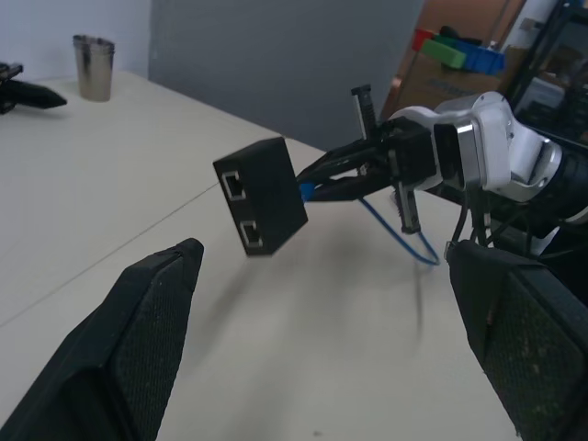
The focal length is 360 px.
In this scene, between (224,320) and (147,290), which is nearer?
(147,290)

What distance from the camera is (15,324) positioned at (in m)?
0.246

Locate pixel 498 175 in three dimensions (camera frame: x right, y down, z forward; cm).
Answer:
(15.0, -3.4, 26.3)

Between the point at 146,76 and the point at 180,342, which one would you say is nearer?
the point at 180,342

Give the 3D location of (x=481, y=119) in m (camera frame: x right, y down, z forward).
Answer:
(0.131, -0.071, 0.248)

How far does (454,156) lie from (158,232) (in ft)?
0.928

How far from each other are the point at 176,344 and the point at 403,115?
26.1cm

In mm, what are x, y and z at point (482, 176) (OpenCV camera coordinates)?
(139, -33, 263)

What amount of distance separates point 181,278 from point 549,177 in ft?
1.067

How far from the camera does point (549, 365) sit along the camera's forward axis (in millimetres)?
63

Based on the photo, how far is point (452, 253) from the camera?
4.00 inches

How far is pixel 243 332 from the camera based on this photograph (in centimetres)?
29.3

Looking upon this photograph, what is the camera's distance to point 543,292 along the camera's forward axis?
0.219 ft

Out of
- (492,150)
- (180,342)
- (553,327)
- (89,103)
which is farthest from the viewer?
(89,103)

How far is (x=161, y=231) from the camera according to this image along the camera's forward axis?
373 millimetres

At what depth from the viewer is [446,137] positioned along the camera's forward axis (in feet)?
0.832

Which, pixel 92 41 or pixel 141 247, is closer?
pixel 141 247

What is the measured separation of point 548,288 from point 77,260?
336 mm

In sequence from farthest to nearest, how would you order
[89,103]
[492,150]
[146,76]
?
[146,76] > [89,103] > [492,150]

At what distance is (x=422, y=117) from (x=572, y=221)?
0.181 meters

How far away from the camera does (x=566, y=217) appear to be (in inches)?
12.63

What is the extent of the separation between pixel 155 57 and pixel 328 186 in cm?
75.5

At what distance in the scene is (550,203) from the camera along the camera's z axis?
1.033 feet
